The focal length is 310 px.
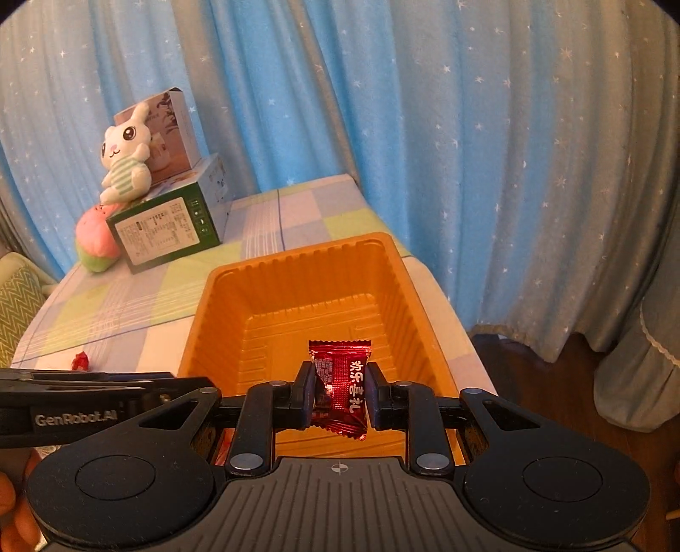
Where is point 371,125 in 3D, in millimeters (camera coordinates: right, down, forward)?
(80, -414, 704)

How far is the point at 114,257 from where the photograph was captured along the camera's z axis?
0.585 m

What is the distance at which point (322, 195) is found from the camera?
651 millimetres

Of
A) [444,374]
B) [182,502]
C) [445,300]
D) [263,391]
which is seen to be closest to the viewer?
[182,502]

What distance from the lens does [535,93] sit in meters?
0.562

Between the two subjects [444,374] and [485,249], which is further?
[485,249]

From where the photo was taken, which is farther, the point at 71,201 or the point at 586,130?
the point at 71,201

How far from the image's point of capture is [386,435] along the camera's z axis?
24.5 cm

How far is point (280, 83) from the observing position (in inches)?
26.45

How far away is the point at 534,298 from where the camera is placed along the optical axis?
979 millimetres

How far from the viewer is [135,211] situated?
1.558ft

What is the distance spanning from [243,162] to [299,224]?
1.031 feet

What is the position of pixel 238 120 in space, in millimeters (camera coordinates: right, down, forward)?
(-247, -428, 677)

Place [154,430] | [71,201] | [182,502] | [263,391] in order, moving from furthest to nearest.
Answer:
[71,201]
[263,391]
[154,430]
[182,502]

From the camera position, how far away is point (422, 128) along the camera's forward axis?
68.1 centimetres

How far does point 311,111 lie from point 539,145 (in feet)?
1.977

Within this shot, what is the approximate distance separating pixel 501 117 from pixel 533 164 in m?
0.159

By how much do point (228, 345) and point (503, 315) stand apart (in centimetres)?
108.2

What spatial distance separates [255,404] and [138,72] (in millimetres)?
967

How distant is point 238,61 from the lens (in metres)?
0.585

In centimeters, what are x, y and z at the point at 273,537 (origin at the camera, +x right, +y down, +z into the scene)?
(-1.0, 3.7, 3.8)

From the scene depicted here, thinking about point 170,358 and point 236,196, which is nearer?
point 170,358

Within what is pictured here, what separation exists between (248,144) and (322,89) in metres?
0.246
